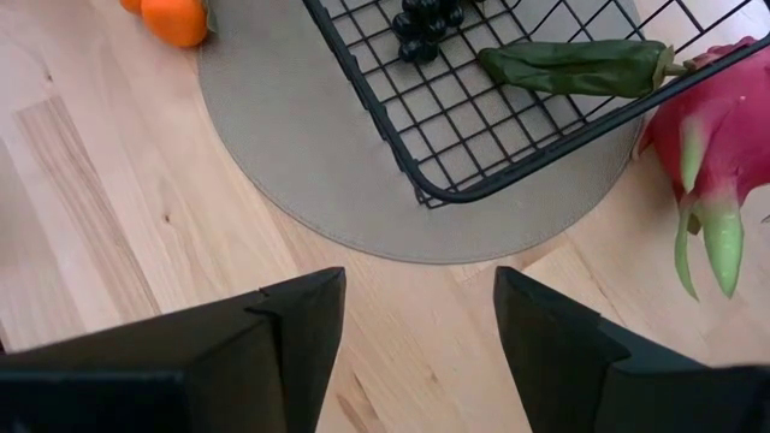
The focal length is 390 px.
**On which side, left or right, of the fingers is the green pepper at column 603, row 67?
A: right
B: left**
A

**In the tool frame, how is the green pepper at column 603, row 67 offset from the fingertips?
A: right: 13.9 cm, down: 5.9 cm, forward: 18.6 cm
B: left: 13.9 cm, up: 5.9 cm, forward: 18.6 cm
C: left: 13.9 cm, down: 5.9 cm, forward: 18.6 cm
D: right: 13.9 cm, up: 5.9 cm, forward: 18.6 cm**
D

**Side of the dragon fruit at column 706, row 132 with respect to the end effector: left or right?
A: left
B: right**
B

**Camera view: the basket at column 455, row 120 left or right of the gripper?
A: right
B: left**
A

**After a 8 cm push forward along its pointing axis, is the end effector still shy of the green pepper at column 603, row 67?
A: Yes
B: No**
A

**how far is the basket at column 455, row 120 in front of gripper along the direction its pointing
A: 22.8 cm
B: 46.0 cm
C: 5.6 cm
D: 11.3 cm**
A

